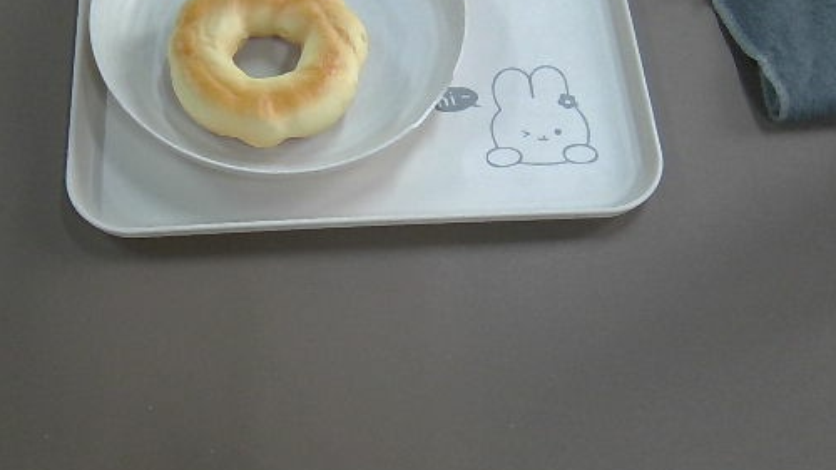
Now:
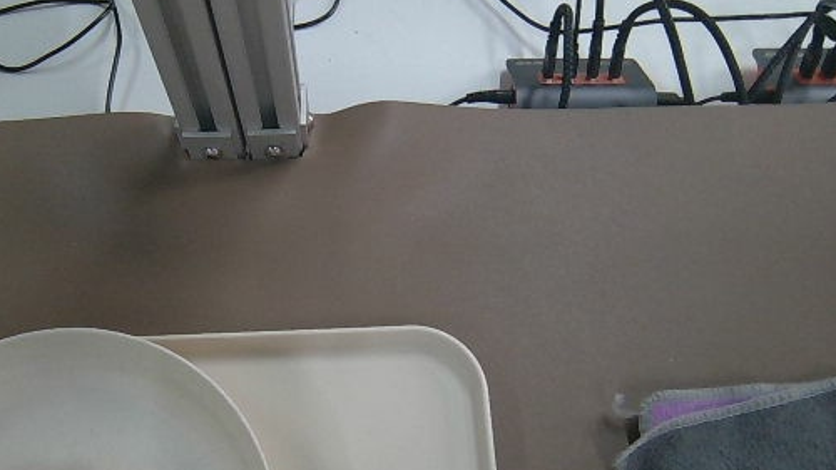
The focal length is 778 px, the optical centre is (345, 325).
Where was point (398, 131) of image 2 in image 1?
out of view
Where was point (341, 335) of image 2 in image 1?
out of view
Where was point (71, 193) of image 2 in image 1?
out of view
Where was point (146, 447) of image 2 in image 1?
out of view
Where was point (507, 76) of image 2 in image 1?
out of view
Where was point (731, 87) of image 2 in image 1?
out of view
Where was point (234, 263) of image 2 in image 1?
out of view
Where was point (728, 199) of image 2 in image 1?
out of view
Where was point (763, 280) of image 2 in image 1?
out of view
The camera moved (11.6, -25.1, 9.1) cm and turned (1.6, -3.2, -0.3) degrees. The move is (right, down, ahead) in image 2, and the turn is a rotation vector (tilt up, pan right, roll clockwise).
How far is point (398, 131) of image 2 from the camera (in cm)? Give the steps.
In image 1: out of view, so can't triangulate
Depth ≈ 42.9 cm
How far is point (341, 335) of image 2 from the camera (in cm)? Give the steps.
In image 1: out of view, so can't triangulate
Depth ≈ 38.2 cm
